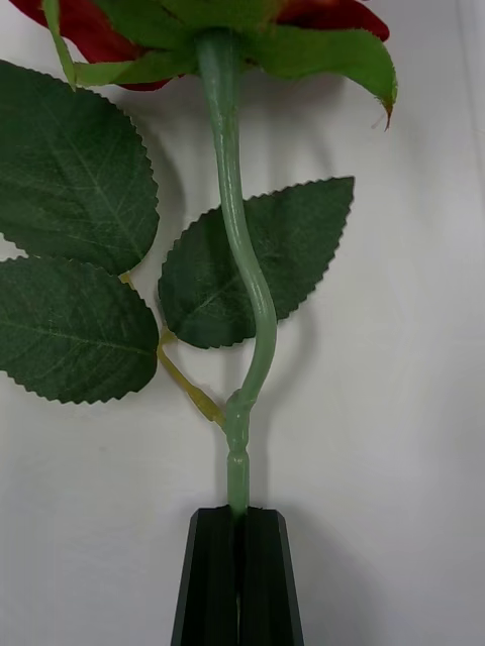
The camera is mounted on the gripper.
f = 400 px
From where the picture was taken, pixel [438, 61] is about 10.3cm away.
The real-world distance between pixel [438, 61] and pixel [121, 553] is approximately 16.1cm.
The photo places pixel [121, 553] at a depth of 11.3cm.
The distance from the camera to pixel [368, 455] is 10.2cm.
Pixel [403, 324] and pixel [370, 154] sit about 4.7cm from each other.
The segment joining pixel [44, 507] and pixel [151, 622] has a length of 4.5cm.
